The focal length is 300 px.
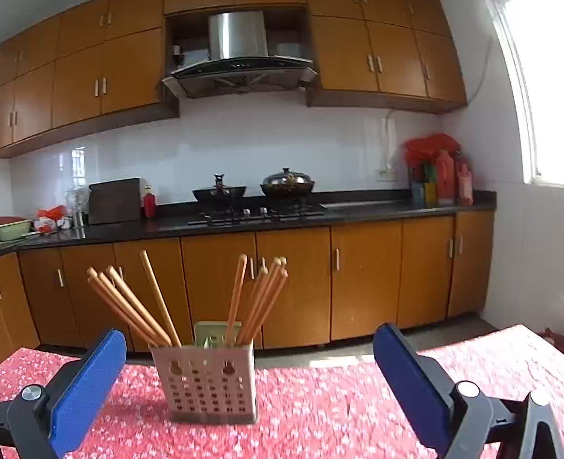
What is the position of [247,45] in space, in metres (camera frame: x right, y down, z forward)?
(-0.183, -1.139, 1.586)

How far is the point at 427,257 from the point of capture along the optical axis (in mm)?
1603

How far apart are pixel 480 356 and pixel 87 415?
2.112ft

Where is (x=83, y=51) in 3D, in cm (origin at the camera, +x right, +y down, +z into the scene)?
(-127.1, -121.7, 139.5)

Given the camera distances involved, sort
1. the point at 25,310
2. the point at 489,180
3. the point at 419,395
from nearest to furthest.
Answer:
1. the point at 419,395
2. the point at 25,310
3. the point at 489,180

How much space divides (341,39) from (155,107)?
1.224 m

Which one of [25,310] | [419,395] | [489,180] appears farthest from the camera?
[489,180]

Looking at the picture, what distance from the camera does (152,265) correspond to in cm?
144.4

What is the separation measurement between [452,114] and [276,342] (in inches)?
81.82

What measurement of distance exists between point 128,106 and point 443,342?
2371 millimetres

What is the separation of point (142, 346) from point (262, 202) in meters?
1.146

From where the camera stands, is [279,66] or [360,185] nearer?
[279,66]

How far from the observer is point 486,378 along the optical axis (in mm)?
395

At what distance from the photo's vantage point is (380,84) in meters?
1.646

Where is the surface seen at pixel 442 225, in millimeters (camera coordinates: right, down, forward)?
(948, -32, 1580)

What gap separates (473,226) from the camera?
5.267ft

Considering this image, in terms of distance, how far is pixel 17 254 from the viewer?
1.336m

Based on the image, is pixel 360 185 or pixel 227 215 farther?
pixel 360 185

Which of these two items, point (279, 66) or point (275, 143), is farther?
point (275, 143)

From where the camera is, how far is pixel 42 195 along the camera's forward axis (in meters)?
1.843

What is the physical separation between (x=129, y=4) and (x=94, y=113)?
0.820m

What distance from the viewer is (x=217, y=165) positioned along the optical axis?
77.65 inches

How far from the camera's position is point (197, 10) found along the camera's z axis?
1464 mm
